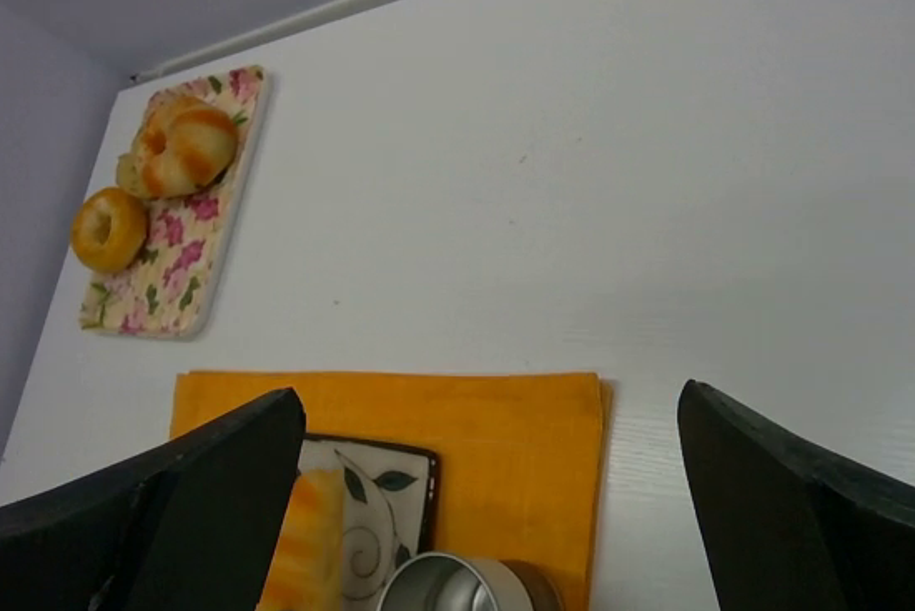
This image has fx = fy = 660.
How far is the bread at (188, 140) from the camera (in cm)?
67.2
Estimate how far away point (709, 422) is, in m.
0.126
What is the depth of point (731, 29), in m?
0.432
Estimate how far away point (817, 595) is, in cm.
8.2
